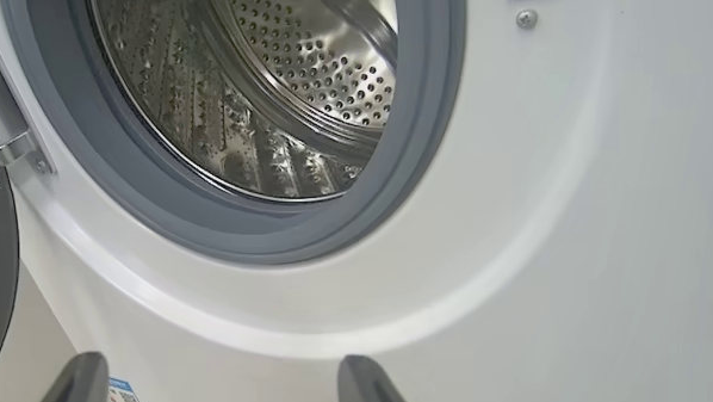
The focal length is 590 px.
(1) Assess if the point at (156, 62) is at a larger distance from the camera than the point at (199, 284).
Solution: Yes
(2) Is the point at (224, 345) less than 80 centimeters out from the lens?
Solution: Yes
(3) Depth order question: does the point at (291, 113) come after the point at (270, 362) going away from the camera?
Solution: Yes
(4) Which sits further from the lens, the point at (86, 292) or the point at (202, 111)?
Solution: The point at (202, 111)
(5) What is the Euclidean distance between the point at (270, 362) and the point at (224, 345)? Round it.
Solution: 5 centimeters
